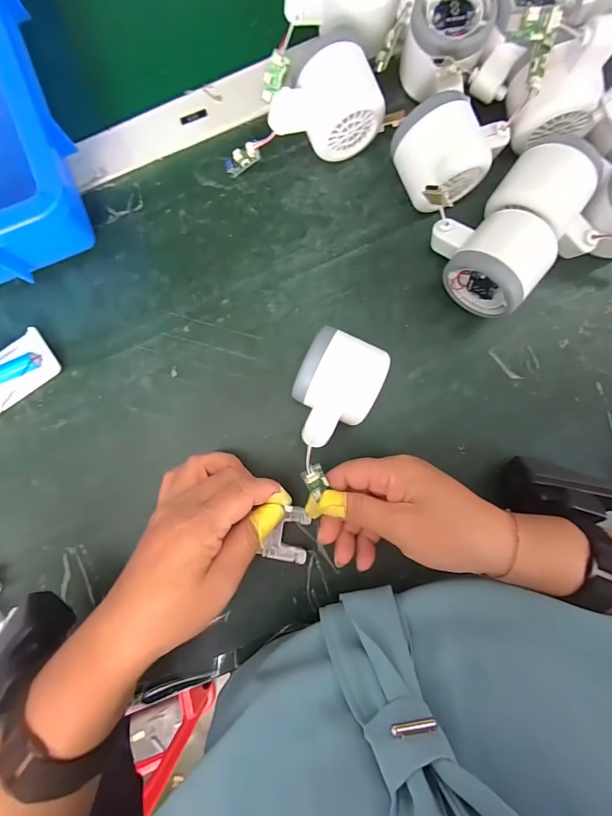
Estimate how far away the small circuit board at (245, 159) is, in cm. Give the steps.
Endpoints: (226, 170), (258, 147)
Actual size ≈ 3.2 cm
Apparent size = √((258 - 226)² + (170 - 147)²) = 39 px
Focal length ≈ 370 px
Depth = focal length · actual size / apparent size = 370 · 3.2 / 39 = 30.4 cm
